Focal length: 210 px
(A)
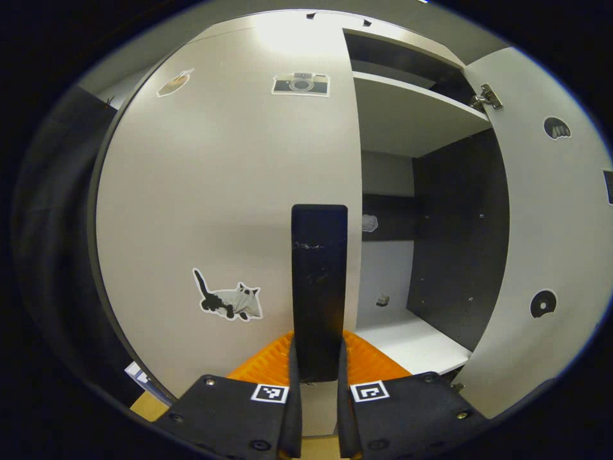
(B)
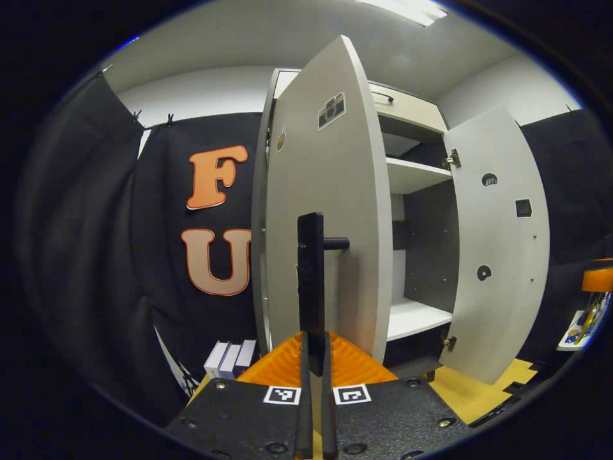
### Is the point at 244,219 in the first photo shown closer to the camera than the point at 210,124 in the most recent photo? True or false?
true

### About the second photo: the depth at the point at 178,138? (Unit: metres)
0.665 m

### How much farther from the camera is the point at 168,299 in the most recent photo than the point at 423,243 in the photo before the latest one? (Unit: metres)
0.179 m

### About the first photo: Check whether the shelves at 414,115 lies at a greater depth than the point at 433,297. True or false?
false

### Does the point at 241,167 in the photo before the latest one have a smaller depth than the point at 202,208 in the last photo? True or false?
true

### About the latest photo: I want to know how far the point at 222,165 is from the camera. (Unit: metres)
0.667 m

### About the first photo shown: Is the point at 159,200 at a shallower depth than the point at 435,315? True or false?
true

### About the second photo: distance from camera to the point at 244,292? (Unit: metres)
0.649 m

